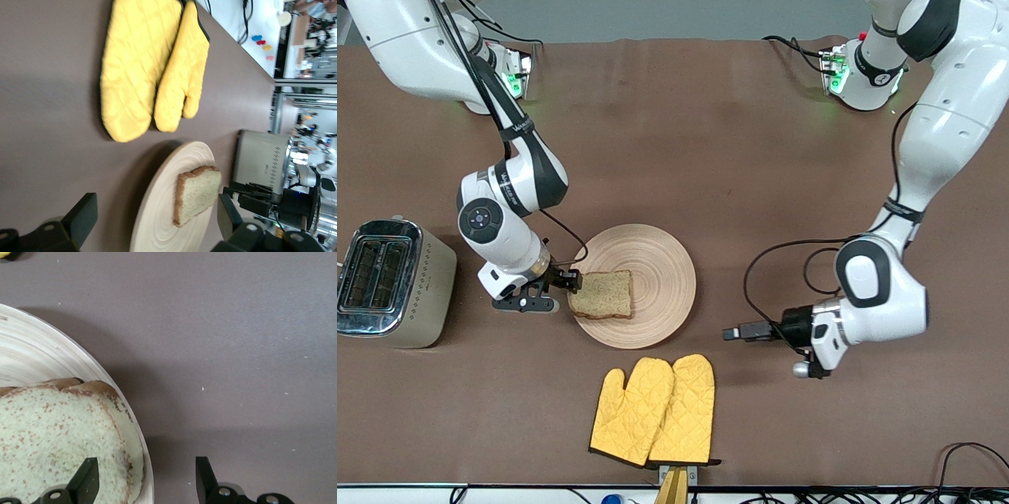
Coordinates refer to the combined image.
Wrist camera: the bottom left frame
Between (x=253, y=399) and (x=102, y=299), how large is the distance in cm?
15.8

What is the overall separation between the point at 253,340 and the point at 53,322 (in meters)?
0.178

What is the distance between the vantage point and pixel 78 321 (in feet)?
0.727

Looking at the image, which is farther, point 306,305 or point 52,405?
point 306,305

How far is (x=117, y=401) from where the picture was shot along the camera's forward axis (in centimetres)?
17.5

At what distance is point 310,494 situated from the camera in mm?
218

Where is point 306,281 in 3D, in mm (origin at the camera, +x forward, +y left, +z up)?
(203, -113, 79)

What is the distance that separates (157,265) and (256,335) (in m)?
0.103

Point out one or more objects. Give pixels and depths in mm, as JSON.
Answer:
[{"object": "bread", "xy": [40, 441], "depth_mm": 188}]

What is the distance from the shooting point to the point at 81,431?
0.586 ft

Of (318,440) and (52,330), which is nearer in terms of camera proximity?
(52,330)

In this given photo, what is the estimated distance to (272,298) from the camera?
207mm

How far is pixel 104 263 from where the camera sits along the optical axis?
21.6 cm

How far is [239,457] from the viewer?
22.0 centimetres

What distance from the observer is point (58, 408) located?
17.9 centimetres

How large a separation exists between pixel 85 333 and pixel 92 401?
0.080 meters

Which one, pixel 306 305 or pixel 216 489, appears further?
pixel 306 305

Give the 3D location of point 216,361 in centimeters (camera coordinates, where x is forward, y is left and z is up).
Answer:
(21.5, -4.1, 1.4)
